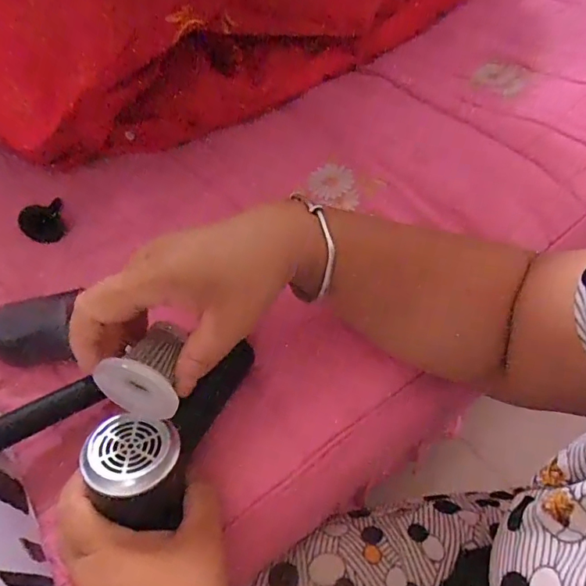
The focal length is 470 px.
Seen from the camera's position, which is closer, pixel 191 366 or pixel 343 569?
pixel 191 366

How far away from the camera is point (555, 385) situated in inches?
12.79

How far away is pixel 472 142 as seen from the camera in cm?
46.8

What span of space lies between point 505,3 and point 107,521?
0.71m

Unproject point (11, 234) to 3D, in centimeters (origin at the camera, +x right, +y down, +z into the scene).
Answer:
(-29.5, -6.1, 49.0)

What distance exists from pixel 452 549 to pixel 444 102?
0.43 m

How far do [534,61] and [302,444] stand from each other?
0.50 meters

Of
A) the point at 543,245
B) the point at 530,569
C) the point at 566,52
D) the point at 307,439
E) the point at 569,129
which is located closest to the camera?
the point at 530,569

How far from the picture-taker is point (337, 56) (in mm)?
571

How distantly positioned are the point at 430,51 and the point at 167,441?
0.54 meters

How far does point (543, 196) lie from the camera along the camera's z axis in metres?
0.43

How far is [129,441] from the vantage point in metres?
0.28

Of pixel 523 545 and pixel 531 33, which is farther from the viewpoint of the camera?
pixel 531 33

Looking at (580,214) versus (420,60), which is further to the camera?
(420,60)

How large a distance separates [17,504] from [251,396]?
0.547 ft

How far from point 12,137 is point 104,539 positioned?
0.43m

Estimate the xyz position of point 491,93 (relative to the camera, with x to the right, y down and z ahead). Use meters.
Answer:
(0.218, -0.219, 0.513)

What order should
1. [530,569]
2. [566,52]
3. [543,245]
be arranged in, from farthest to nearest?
[566,52]
[543,245]
[530,569]

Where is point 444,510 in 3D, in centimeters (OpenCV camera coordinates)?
(12.5, 18.0, 38.7)

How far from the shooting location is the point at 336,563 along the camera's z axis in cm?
35.0

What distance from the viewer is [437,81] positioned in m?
0.55

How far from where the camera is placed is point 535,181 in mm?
436

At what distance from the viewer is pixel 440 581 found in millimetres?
338
